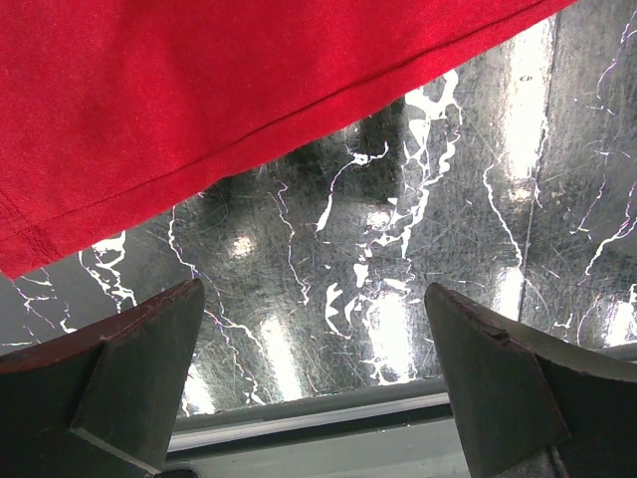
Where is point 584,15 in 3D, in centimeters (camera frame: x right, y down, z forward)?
(10.0, -8.6, 14.5)

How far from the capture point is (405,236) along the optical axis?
0.620 ft

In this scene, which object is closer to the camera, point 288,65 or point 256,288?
point 288,65

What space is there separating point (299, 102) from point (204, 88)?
1.40 inches

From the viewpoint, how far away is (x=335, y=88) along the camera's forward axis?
14.6cm

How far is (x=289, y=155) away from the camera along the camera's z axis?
0.544 ft

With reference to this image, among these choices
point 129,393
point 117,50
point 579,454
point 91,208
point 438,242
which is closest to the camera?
point 579,454

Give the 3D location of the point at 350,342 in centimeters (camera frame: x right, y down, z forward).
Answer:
(1.8, 5.7, 22.3)

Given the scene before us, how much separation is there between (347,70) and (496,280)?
13.4cm

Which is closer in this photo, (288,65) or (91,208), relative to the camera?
(288,65)

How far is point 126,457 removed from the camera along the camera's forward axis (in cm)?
9.1

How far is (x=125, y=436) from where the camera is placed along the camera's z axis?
0.090 metres

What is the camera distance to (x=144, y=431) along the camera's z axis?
3.95 inches

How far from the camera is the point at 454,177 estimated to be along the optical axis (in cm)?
17.5

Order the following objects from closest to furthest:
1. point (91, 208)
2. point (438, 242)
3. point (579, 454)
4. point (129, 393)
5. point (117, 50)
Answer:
point (579, 454), point (129, 393), point (117, 50), point (91, 208), point (438, 242)

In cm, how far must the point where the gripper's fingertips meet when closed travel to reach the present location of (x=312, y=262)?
4.6

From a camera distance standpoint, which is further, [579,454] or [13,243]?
[13,243]

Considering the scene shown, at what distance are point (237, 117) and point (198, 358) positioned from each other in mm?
142

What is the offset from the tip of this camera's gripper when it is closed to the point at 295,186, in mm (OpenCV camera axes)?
(-9, -44, 24)

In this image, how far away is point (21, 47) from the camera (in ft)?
0.446

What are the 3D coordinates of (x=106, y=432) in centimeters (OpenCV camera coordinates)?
(-4.6, 4.1, 8.3)

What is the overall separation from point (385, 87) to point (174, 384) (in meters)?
0.128

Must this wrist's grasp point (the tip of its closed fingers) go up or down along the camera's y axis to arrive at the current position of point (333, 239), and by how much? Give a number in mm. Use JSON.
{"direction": "up", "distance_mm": 21}

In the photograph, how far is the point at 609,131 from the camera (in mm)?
168

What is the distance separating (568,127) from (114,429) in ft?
0.643

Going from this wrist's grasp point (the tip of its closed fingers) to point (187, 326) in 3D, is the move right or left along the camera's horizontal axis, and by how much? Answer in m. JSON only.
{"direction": "left", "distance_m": 0.043}

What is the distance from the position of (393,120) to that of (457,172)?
0.127ft
